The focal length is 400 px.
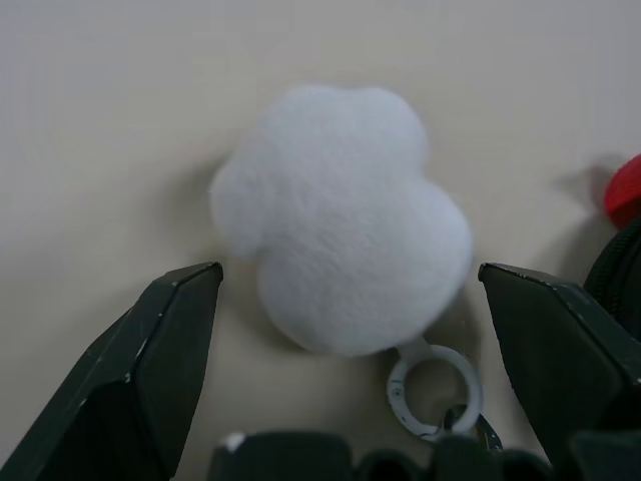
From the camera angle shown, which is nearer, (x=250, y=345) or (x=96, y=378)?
(x=96, y=378)

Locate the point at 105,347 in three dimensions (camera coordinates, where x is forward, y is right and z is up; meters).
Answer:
(0.063, -0.035, -0.017)

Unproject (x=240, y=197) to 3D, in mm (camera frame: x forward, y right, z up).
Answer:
(78, -16, 9)

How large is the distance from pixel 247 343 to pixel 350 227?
4.2cm

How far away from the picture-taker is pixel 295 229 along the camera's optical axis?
0.258 feet

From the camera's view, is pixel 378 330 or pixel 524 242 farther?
pixel 524 242

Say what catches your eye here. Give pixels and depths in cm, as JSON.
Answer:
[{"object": "white fluffy pom-pom", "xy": [341, 214], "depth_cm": 7.9}]

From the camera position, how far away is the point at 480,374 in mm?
98

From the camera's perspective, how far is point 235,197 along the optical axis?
7.9 cm

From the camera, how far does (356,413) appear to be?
0.314 ft

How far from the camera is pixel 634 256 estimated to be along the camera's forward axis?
103mm

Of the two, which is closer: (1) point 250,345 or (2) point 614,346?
(2) point 614,346

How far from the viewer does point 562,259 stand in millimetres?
114

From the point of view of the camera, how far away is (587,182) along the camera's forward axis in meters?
0.126

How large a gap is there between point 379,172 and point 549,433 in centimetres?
5.8

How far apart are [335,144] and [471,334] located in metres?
0.061

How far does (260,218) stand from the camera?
78 mm
